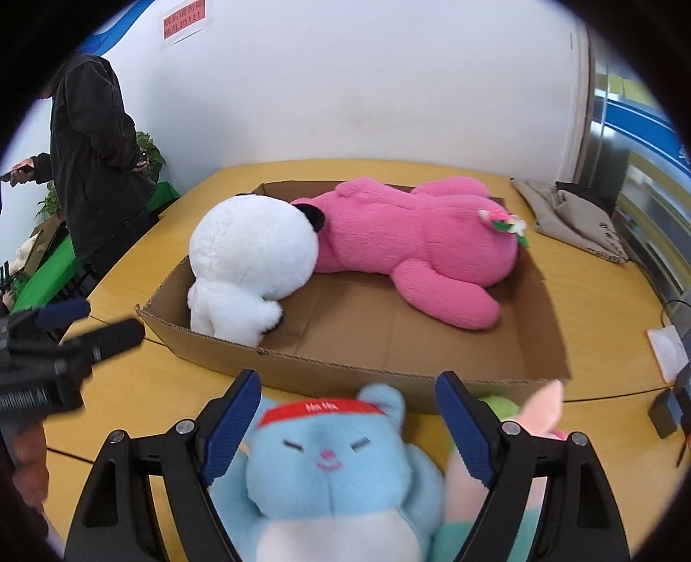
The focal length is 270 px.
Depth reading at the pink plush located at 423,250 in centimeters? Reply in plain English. The depth is 31 cm.
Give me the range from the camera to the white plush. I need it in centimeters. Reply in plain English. Somewhere near 25 cm.
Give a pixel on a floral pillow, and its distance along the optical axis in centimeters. I don't see a floral pillow.
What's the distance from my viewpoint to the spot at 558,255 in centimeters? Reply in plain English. About 42 cm from the camera.
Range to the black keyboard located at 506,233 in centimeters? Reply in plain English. The camera can't see the black keyboard from here.
